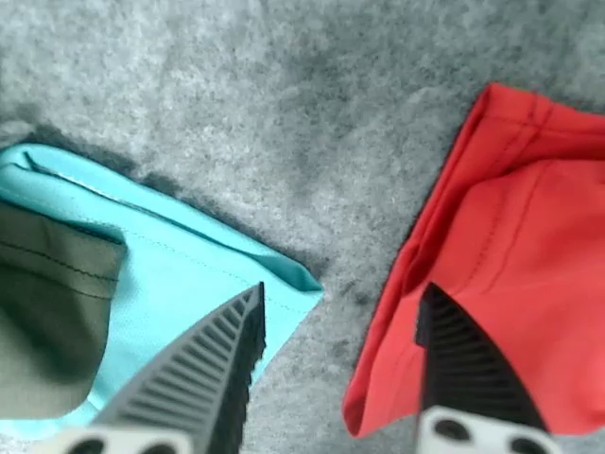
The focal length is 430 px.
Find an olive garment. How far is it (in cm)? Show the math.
Location: (47, 303)
Edge pixels: (62, 222), (62, 414)
Size in the image = 414 - 222 = 192 px
Real size ≈ 6.0 cm
Distance = focal length · real size / size in the image = 430 · 6.0 / 192 = 13.4 cm
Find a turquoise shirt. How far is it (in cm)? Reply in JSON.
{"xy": [189, 273], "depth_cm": 15.0}
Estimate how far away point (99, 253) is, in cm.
13.5
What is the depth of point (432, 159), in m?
0.136
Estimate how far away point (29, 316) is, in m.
0.125
